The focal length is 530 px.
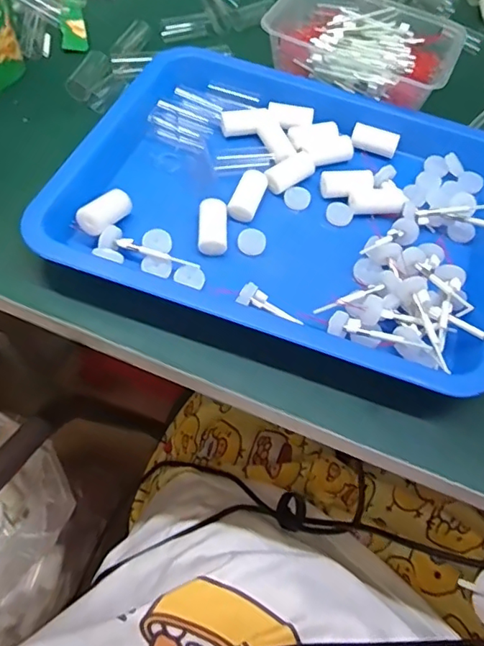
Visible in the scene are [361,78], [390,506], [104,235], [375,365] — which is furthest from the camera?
[390,506]

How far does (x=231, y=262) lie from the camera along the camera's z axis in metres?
0.389

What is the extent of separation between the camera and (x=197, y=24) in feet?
1.768

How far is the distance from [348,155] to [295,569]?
34.0 centimetres

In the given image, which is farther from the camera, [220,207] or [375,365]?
[220,207]

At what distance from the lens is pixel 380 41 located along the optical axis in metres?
0.479

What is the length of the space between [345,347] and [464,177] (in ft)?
0.713

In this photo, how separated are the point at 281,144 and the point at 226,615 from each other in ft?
1.203

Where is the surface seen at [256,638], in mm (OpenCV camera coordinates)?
(11, 219, 379)

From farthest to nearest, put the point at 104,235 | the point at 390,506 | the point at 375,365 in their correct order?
the point at 390,506 > the point at 104,235 > the point at 375,365

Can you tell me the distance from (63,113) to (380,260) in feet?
1.001

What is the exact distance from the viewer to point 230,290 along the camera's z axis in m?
0.370

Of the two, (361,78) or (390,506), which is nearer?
(361,78)

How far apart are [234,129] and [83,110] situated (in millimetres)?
134

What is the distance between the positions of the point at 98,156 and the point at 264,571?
343 mm

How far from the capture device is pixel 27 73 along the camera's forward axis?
1.616 feet

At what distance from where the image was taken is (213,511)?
0.494 meters

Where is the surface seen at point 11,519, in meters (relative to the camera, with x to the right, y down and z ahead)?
(-0.278, 0.237, 0.673)

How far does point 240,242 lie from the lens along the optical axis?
0.396 metres

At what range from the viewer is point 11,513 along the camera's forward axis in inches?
26.54

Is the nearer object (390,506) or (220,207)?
(220,207)

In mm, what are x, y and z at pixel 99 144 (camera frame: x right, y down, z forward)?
(-109, -137, 409)

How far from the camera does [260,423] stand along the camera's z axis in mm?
570
